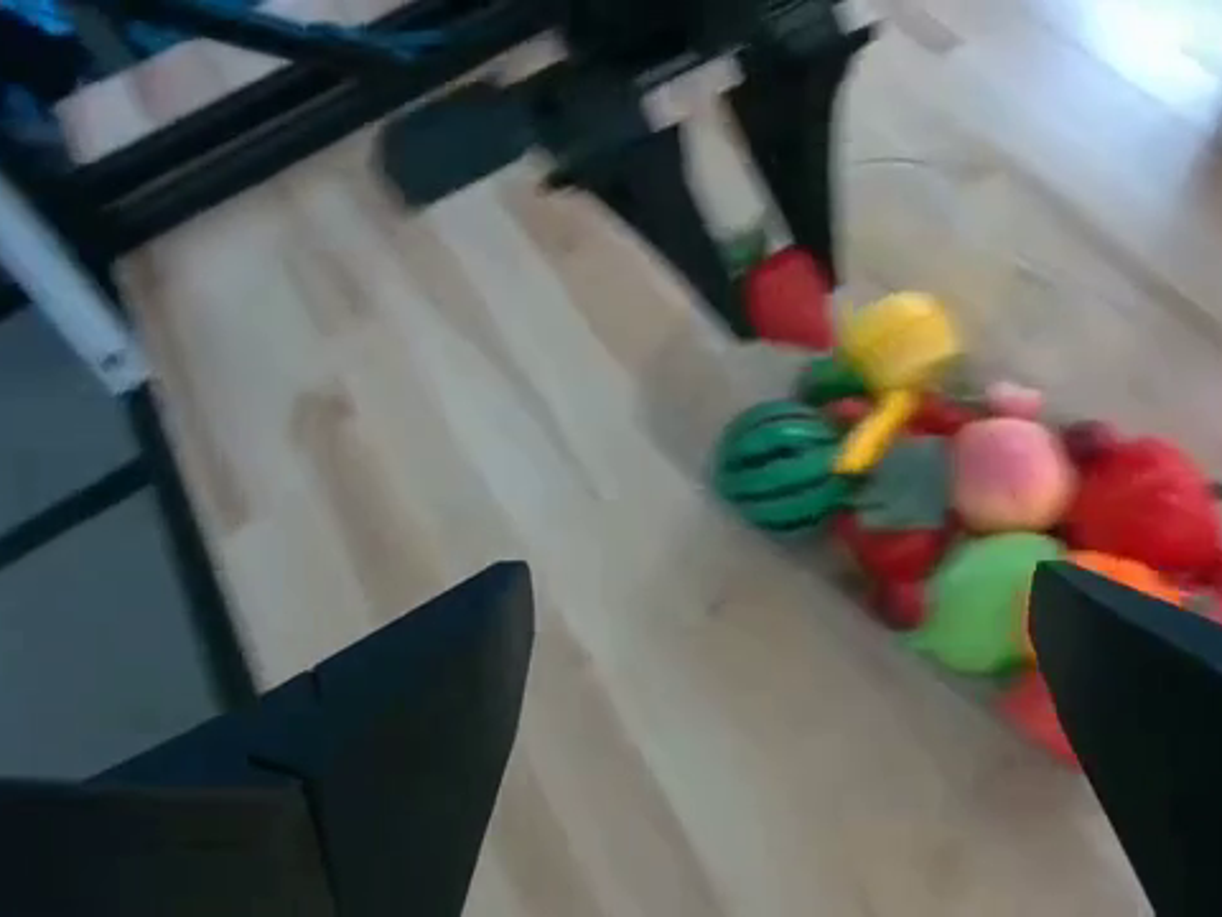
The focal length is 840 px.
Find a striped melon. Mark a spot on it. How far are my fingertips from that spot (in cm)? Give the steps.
Where the fingertips would meet: at (807, 599), depth ≈ 10.9 cm
Striped melon: at (777, 482), depth ≈ 35.1 cm
Ahead = object depth - fingertip depth = 35.1 - 10.9 = 24.2 cm
Right of the fingertips ≈ 1.1 cm
Down from the fingertips ≈ -0.8 cm
Distance = sqrt(ahead^2 + right^2 + down^2) = sqrt(24.2^2 + 1.1^2 + (-0.8)^2) = 24.2 cm
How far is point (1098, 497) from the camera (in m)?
0.347
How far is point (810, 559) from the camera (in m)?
0.393
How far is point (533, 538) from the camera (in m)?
0.418
